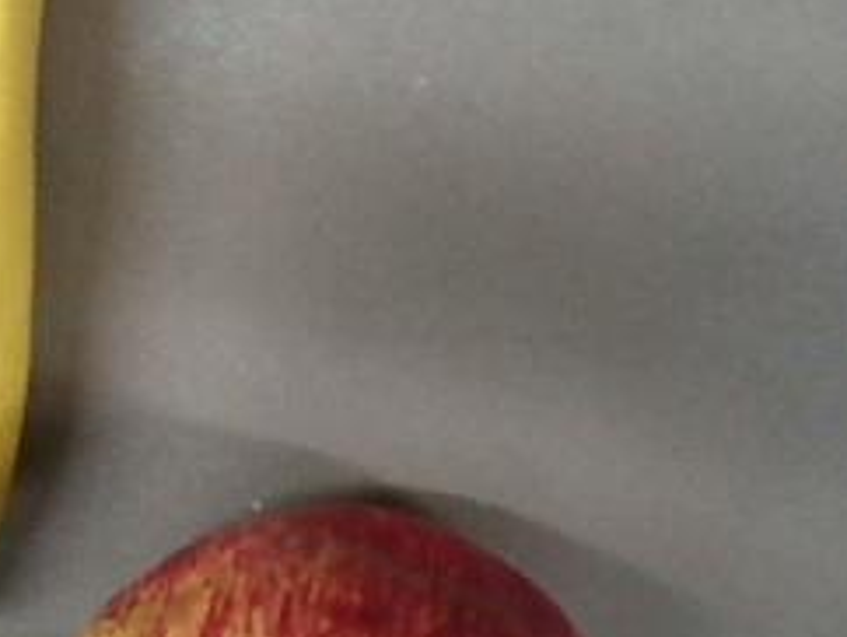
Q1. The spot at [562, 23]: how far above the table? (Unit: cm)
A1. 0.0 cm

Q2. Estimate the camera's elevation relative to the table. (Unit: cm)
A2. 18.0 cm

